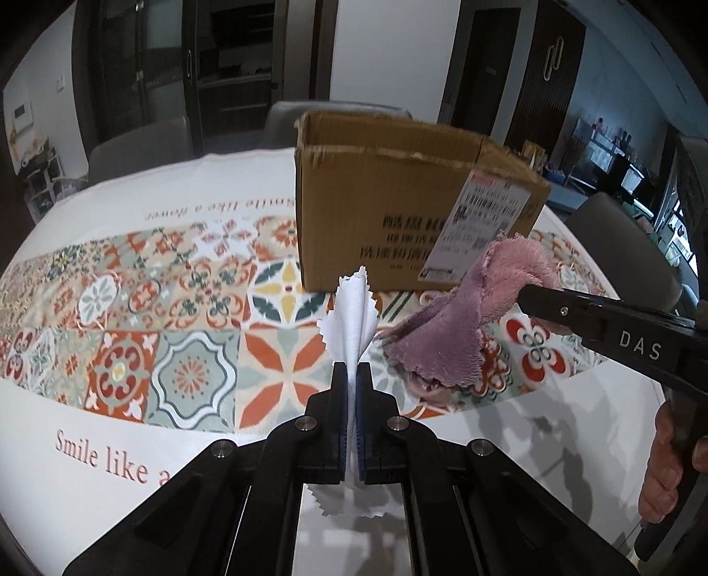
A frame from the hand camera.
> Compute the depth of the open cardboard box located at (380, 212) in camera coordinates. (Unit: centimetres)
20.5 centimetres
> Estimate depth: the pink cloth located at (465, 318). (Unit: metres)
0.170 metres
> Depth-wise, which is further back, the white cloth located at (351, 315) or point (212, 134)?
Point (212, 134)
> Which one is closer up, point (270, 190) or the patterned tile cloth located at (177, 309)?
The patterned tile cloth located at (177, 309)
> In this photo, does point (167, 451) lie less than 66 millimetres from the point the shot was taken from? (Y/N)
N
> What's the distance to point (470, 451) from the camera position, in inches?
2.5 inches
